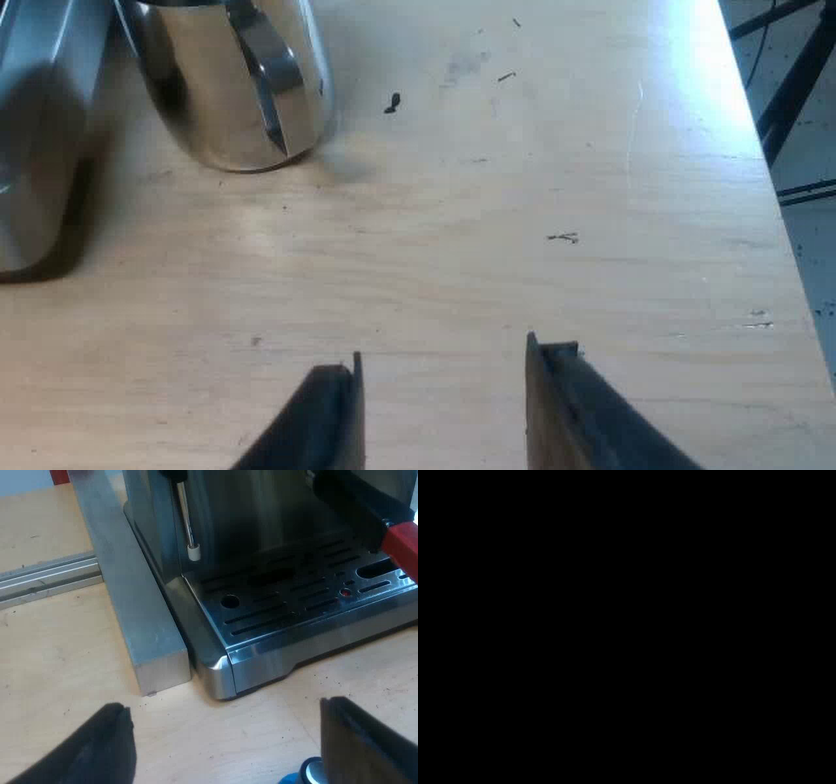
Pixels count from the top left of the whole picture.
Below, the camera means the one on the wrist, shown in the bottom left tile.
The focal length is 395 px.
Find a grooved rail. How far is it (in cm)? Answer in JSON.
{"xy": [46, 578], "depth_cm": 47.6}
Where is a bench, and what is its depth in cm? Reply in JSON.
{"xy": [59, 666], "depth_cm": 42.0}
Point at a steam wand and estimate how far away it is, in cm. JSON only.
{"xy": [187, 522], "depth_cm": 37.9}
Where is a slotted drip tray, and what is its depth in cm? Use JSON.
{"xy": [307, 594], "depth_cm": 39.9}
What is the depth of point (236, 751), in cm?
35.1
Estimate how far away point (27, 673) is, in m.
0.415
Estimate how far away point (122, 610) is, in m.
0.400
